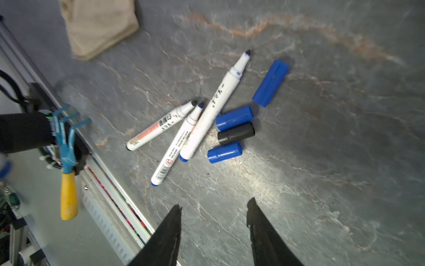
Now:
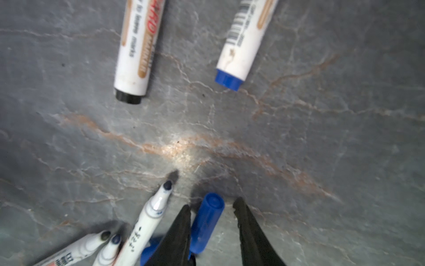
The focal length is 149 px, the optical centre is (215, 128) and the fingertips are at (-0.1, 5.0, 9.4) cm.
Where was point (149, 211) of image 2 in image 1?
[232, 71]
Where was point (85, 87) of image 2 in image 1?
out of view
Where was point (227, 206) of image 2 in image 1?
[290, 77]
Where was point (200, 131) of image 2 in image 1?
[277, 12]
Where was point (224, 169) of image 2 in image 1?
[292, 42]
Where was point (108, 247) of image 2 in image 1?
[195, 110]
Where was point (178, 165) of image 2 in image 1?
[255, 44]
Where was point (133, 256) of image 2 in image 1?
[214, 111]
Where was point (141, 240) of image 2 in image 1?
[221, 97]
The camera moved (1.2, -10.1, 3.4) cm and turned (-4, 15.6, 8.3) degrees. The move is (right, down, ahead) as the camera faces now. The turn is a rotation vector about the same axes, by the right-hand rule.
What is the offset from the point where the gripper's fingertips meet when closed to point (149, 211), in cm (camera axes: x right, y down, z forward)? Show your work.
Match in image 1: (232, 71)
Lens distortion: small
With the camera's turn undone = (232, 71) rotated by (4, -15.6, -8.3) degrees = (182, 59)
Disparity in y = 59 − 211 = -152 px
Pixels from centre = 59 − 128 = -69 px
Depth = (focal length × move down − pixels from centre × move ahead) / disparity = (149 × (-10.1) − (-69) × 3.4) / (-152) = (-1504.9 − (-234.6)) / (-152) = -1270.3 / (-152) = 8.4 cm
Right of the camera ≈ -3.6 cm
Down from the camera ≈ 4.4 cm
From the fingertips = (right, down, depth) − fingertips = (-3.6, 4.4, 8.4) − (-0.1, 5.0, 9.4) = (-3.5, -0.6, -1.0) cm
Is that point where the fingertips would close? maybe
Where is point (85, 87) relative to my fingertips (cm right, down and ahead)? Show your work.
Match in image 1: out of view, so can't triangulate
Depth by eye ≈ 8.7 cm
Right of the camera ≈ -7.6 cm
Down from the camera ≈ -2.2 cm
From the fingertips = (right, down, depth) − fingertips = (-7.6, -2.2, 8.7) − (-0.1, 5.0, 9.4) = (-7.5, -7.2, -0.7) cm
Is that point where the fingertips would close? no
